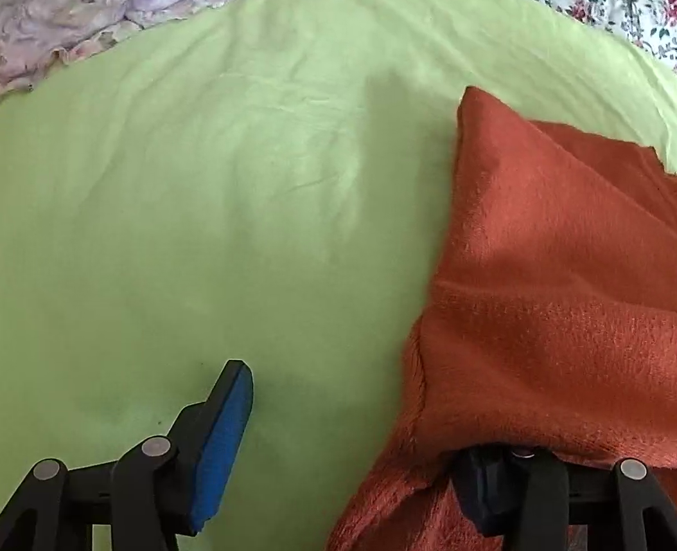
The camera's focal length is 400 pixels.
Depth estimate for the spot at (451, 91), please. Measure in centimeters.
25.6cm
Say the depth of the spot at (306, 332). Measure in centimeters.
15.8cm
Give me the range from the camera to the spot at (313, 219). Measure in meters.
0.189m
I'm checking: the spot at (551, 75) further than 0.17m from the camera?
Yes
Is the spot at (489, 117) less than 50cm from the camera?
Yes
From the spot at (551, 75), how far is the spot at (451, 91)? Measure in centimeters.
12.0cm
